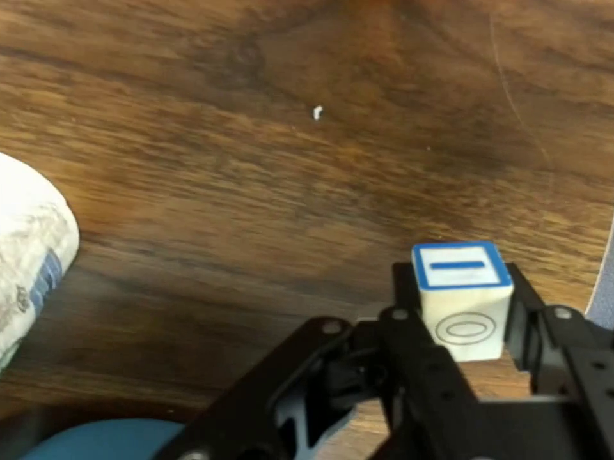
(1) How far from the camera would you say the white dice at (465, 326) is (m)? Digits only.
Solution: 0.147
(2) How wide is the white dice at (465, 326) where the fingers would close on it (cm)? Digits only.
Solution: 2.8
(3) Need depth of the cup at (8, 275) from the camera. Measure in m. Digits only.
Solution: 0.135
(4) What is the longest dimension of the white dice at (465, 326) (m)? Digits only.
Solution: 0.039
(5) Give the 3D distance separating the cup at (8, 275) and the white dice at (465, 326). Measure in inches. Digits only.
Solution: 5.3
